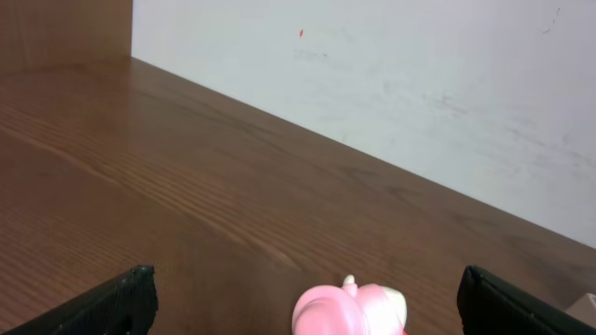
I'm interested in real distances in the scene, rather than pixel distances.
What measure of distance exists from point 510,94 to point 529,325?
56.4 cm

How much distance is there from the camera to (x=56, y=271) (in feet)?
0.841

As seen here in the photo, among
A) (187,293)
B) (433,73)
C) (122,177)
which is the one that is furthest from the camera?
(433,73)

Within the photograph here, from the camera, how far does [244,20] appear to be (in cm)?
60.0

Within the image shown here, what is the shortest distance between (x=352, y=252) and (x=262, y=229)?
110 millimetres

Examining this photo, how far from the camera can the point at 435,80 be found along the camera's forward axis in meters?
0.538

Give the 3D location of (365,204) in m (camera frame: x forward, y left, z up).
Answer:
(0.475, -0.102, -0.055)

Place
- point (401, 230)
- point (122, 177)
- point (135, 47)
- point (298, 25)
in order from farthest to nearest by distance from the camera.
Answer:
point (135, 47)
point (298, 25)
point (401, 230)
point (122, 177)

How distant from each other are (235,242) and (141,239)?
0.091m

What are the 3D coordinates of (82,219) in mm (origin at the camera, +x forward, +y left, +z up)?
(306, 209, -50)

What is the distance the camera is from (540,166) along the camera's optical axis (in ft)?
1.777

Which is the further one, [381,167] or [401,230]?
[381,167]

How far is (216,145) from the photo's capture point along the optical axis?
494 mm

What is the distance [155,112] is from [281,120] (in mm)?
237

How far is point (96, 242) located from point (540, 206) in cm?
69.1

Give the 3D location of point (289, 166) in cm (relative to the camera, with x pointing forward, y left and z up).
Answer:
(50.6, 1.3, 0.2)

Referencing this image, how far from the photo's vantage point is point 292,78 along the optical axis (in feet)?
2.025

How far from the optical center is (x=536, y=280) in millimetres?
434

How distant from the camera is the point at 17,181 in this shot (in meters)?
0.322

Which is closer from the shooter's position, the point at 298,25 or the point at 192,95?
the point at 298,25

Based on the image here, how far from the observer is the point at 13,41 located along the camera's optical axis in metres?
0.487

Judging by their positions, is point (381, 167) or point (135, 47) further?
point (135, 47)

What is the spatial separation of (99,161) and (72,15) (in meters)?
0.344
